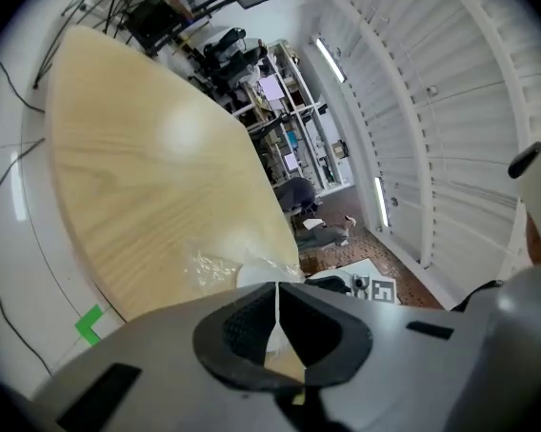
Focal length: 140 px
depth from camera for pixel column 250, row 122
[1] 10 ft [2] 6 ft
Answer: [1]
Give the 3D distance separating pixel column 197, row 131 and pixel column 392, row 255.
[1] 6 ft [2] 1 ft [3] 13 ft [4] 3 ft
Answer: [3]
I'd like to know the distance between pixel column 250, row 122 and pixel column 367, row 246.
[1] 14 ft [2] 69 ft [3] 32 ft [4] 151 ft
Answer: [1]
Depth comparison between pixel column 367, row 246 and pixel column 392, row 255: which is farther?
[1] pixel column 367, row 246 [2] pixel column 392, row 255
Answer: [1]
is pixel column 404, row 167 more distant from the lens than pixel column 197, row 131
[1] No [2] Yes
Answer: [2]
